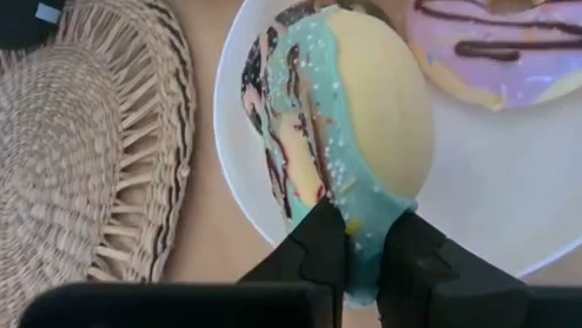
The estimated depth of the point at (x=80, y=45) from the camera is 33 cm.
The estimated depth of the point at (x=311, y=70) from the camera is 8 cm.
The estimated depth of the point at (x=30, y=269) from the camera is 29 cm.
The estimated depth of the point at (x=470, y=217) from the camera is 14 cm.
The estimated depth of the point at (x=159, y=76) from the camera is 26 cm.
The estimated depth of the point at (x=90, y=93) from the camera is 30 cm.
